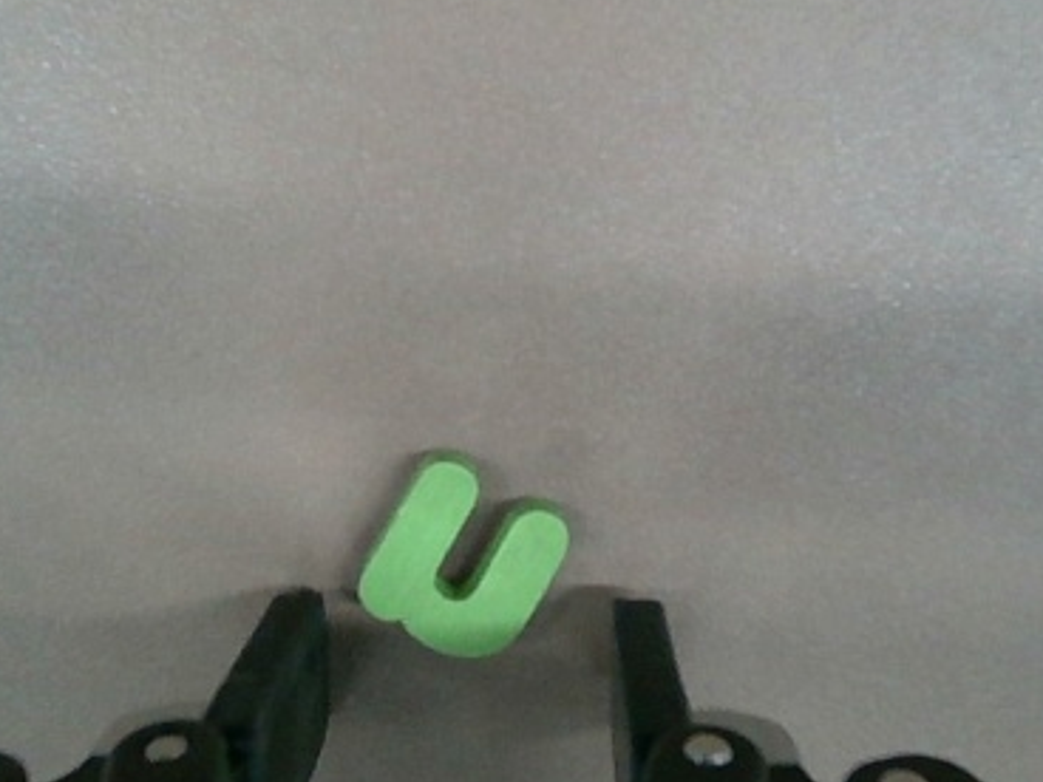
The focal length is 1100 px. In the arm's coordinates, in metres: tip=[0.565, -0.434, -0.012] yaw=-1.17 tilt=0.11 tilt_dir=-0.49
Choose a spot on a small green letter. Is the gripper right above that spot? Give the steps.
Small green letter: at (477, 619)
Spot straight below the gripper: (464, 699)
Error right in the image ≈ 0.003 m
Error up in the image ≈ 0.016 m
Image right, in the arm's axes = (cos(yaw), sin(yaw)) = (cos(-1.17), sin(-1.17)) = (0.390, -0.921)
Image up, in the arm's axes = (-sin(yaw), cos(yaw)) = (0.921, 0.390)
Move = error right × image right + error up × image up = 0.003 × (0.390, -0.921) + 0.016 × (0.921, 0.390) = (0.016, 0.003) m
Target = tip + move = (0.565, -0.434) + (0.016, 0.003) = (0.581, -0.431) m
Length of the move = √(0.016² + 0.003²) = 0.016 m
Lined up (within 0.02 m)? 0.016 < 0.02, so yes
